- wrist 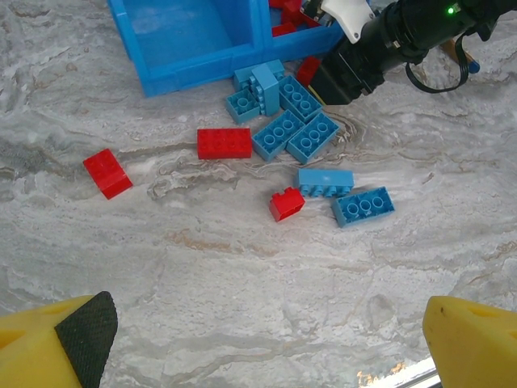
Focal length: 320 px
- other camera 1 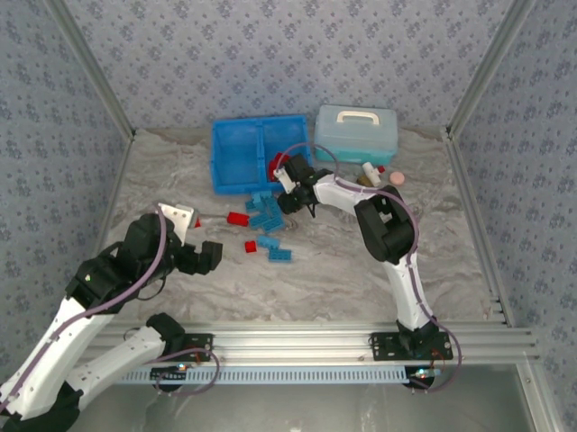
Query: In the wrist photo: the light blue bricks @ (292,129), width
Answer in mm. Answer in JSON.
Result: {"estimate_mm": 33}
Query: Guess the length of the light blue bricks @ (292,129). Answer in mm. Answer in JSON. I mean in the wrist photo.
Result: {"estimate_mm": 68}
